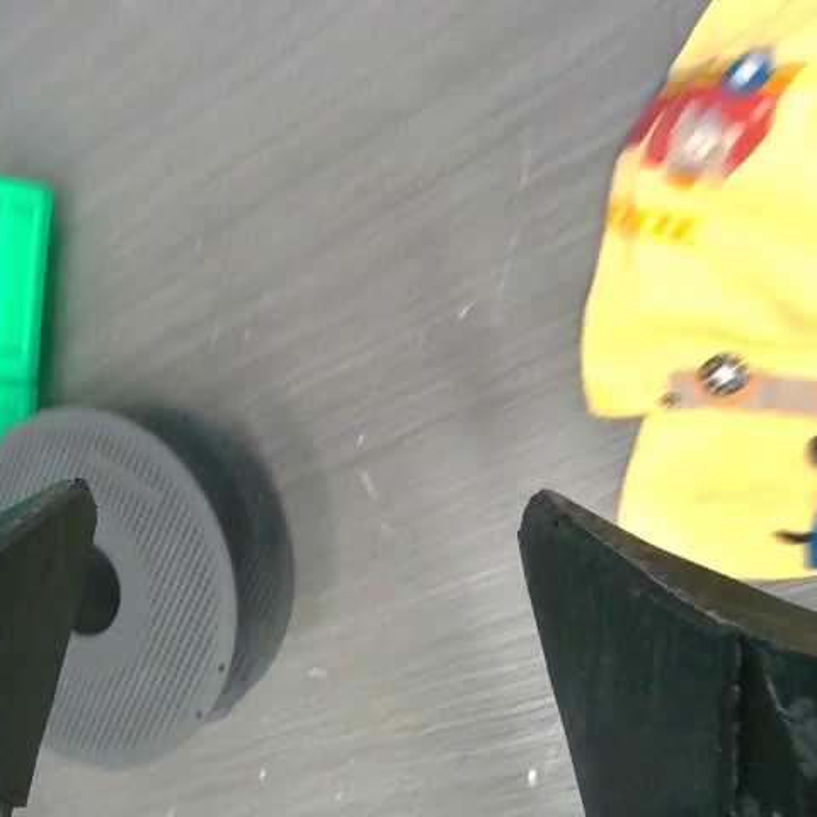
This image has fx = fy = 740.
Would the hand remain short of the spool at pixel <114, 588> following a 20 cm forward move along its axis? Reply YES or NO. NO
